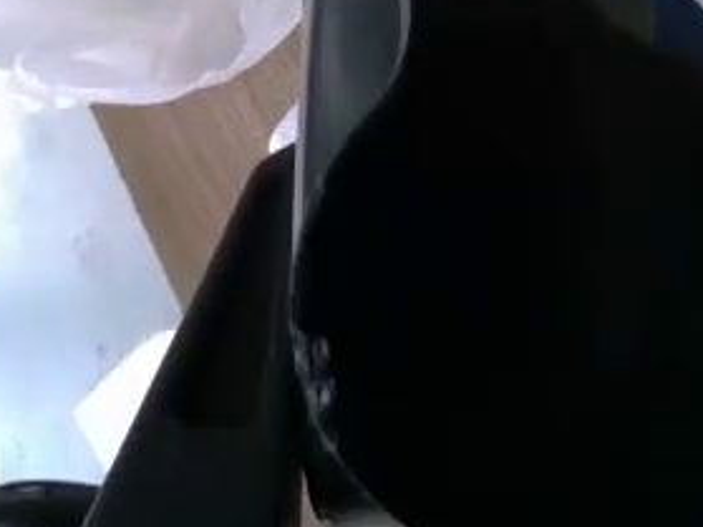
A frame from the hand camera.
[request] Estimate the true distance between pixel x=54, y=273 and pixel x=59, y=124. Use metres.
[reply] around 0.25 m
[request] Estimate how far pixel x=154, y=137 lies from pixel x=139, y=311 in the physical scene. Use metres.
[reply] around 1.04 m
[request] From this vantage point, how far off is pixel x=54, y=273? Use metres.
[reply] around 1.40 m
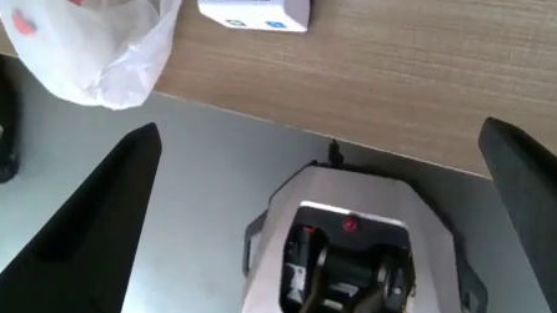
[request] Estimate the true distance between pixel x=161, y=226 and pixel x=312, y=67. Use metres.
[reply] around 1.28 m
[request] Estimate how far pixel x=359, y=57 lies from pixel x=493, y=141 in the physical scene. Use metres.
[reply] around 0.24 m
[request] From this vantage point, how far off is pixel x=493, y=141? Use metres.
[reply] around 0.12 m
